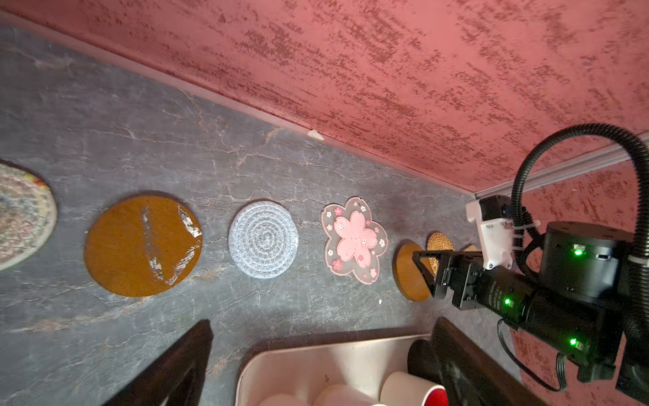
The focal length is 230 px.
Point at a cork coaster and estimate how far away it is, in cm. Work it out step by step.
Location: (145, 237)
Edge pixels: (126, 199), (159, 292)
Span in the image = √((159 - 126)² + (292 - 199)²) = 99 px
True span ≈ 10.8 cm
Depth = focal length · true span / span in the image = 230 · 10.8 / 99 = 25.1 cm
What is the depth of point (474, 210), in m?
0.333
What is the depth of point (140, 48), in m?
0.327
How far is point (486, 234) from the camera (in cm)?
31.4
